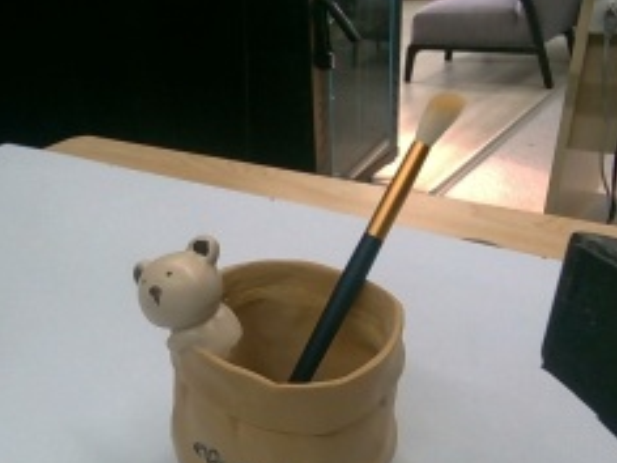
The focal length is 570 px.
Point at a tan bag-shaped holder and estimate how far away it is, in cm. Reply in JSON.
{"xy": [283, 445], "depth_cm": 17.4}
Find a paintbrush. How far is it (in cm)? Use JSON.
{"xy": [445, 105], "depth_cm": 19.2}
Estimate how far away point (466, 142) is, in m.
2.358
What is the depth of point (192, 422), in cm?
19.9
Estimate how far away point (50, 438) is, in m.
0.258
